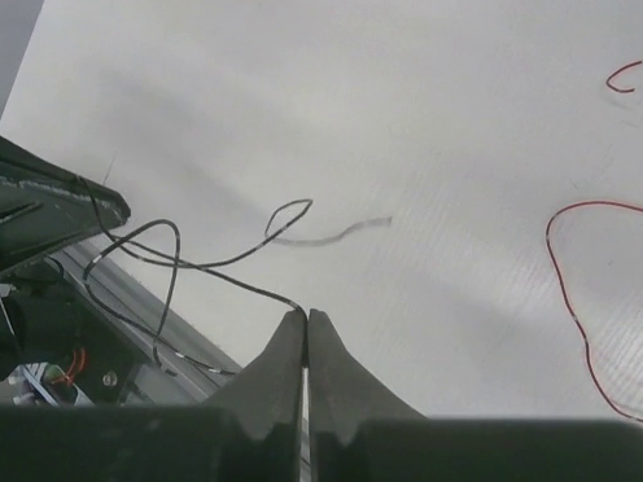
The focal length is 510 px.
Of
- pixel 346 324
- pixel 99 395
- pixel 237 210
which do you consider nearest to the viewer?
pixel 346 324

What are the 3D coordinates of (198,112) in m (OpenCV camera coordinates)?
(-0.107, -0.112, 0.445)

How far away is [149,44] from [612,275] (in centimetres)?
43.3

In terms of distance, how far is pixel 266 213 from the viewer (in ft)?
1.315

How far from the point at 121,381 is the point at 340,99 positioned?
1.002ft

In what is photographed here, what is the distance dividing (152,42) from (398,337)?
0.359 m

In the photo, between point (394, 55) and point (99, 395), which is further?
point (99, 395)

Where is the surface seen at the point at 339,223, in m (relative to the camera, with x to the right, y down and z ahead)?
(0.013, -0.012, 0.371)

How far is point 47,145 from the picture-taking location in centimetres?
54.1

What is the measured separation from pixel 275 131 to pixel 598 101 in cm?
22.4

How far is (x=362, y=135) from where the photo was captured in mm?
371

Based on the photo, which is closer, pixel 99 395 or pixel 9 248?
pixel 9 248

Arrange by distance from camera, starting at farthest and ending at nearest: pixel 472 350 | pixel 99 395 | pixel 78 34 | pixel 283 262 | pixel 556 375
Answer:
1. pixel 78 34
2. pixel 99 395
3. pixel 283 262
4. pixel 472 350
5. pixel 556 375

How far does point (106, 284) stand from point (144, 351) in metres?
0.081

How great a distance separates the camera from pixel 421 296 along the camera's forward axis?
0.337 meters

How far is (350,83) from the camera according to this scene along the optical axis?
38.1 centimetres

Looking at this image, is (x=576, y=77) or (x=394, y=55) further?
(x=394, y=55)

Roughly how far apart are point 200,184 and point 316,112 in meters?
0.121

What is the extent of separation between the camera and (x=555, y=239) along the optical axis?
30.5 centimetres

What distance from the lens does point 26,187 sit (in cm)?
21.6

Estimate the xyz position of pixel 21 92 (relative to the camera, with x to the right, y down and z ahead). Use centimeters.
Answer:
(-34.1, -16.9, 57.2)

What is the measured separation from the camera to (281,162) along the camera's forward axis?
1.310ft

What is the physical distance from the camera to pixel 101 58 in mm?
514
